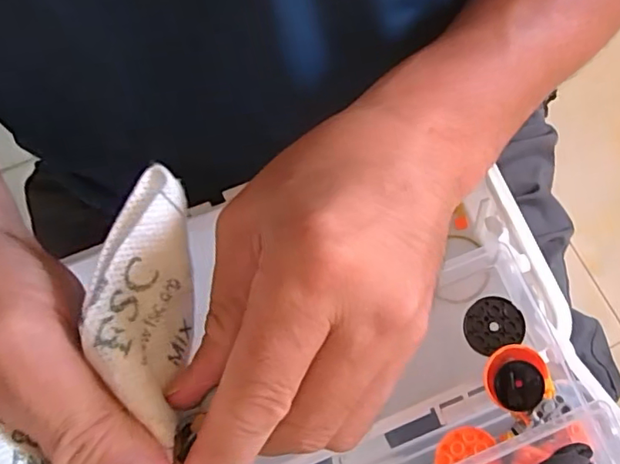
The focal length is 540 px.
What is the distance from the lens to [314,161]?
198mm

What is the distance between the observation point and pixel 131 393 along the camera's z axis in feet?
0.618

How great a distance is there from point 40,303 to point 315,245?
0.311 ft

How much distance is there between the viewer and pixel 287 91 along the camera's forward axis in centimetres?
26.2

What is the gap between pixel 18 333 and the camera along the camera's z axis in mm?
184

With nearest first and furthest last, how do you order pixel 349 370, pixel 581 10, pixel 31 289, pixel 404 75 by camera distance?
pixel 349 370, pixel 31 289, pixel 404 75, pixel 581 10

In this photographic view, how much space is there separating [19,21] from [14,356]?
0.421 ft

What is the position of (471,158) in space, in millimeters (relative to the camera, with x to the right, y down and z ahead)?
(71, -32, 224)

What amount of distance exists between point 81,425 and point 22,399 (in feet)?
0.060

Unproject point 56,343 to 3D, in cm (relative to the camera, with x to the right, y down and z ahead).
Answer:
(-7.8, 3.7, 19.0)

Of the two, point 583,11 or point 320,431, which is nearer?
point 320,431

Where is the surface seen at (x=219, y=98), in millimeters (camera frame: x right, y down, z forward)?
(-38, -61, 266)

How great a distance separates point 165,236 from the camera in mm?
213

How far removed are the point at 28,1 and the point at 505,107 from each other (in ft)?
0.615

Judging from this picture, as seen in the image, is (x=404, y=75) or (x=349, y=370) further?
(x=404, y=75)

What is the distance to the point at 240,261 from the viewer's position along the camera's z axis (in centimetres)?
19.9

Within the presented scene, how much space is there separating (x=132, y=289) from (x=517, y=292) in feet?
0.586

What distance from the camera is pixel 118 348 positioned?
19.1cm

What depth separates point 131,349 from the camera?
193 millimetres

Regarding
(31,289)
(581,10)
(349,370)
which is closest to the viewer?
(349,370)

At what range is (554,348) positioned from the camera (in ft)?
0.762

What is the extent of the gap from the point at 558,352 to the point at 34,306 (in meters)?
0.207

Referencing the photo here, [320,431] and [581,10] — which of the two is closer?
[320,431]
